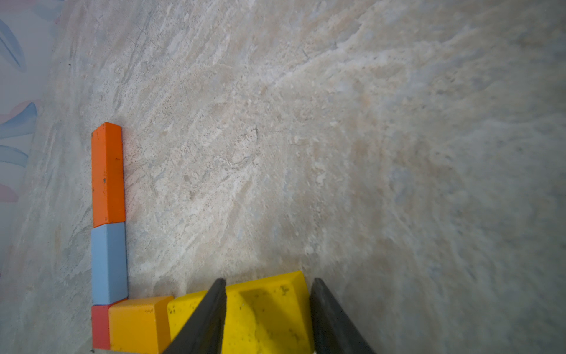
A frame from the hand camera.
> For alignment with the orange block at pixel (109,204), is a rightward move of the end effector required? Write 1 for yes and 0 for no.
0
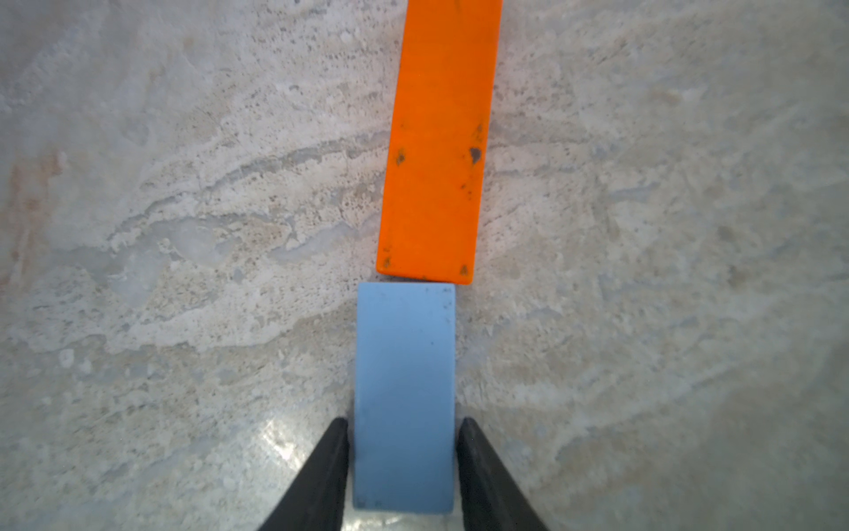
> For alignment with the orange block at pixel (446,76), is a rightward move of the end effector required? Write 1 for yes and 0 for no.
1
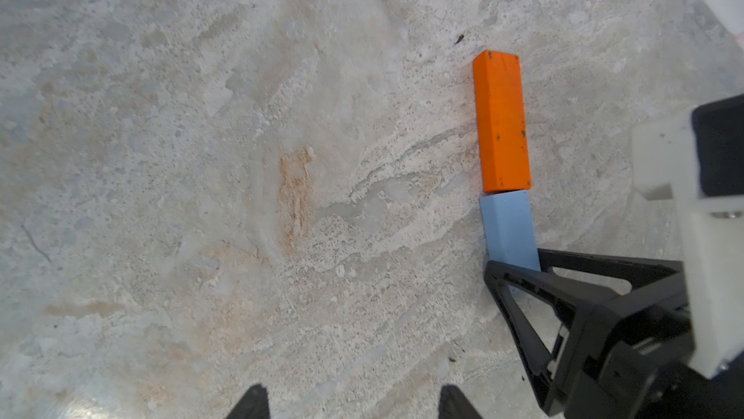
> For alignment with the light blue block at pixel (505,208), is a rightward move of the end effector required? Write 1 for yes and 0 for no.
1
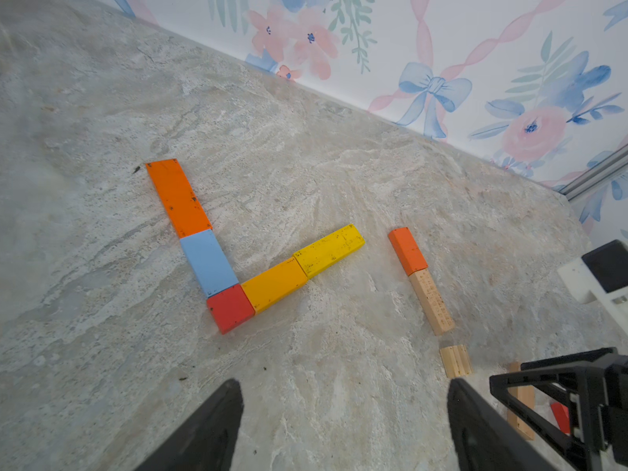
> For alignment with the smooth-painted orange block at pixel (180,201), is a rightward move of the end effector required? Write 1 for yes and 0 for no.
0
